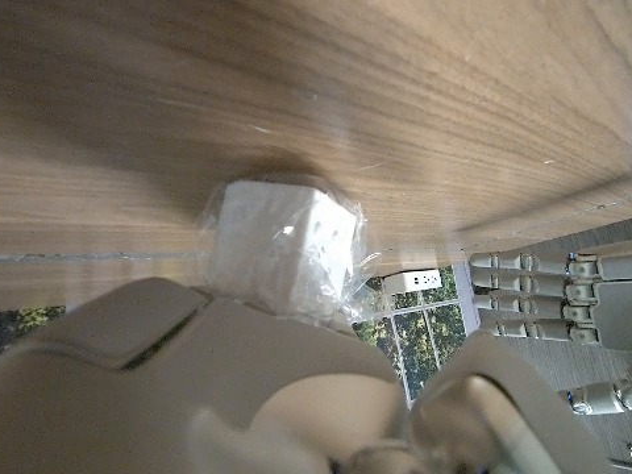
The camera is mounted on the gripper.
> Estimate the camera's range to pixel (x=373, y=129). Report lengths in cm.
7.9 centimetres
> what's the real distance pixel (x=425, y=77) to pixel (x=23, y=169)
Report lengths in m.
0.096 metres
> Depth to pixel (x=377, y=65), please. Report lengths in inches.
2.3 inches
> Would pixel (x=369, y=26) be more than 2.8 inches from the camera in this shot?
no
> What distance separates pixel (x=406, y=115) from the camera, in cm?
7.6 centimetres
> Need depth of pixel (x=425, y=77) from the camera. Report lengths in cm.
6.4 centimetres
